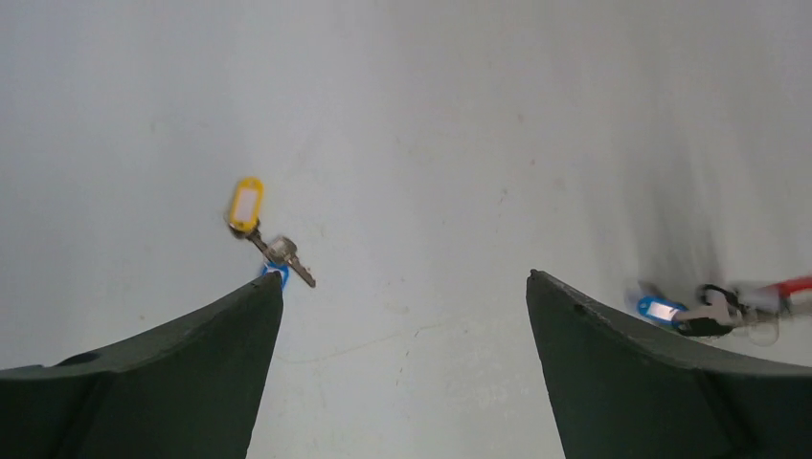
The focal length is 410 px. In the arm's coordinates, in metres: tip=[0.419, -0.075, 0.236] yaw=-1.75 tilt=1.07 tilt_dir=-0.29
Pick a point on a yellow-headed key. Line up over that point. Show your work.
Yellow-headed key: at (243, 214)
Going straight down, the gripper lands at: (357, 298)
Error right in the picture ≈ -0.101 m
Error up in the picture ≈ 0.072 m
Picture right, in the arm's axes = (cos(yaw), sin(yaw)) = (cos(-1.75), sin(-1.75)) = (-0.178, -0.984)
Picture up, in the arm's axes = (-sin(yaw), cos(yaw)) = (0.984, -0.178)
Move = error right × picture right + error up × picture up = -0.101 × (-0.178, -0.984) + 0.072 × (0.984, -0.178) = (0.089, 0.087) m
New position = tip + move = (0.419, -0.075) + (0.089, 0.087) = (0.508, 0.012) m
Length of the move = √(0.089² + 0.087²) = 0.124 m
Lined up before the move (within 0.02 m)? 0.124 ≥ 0.02, so no
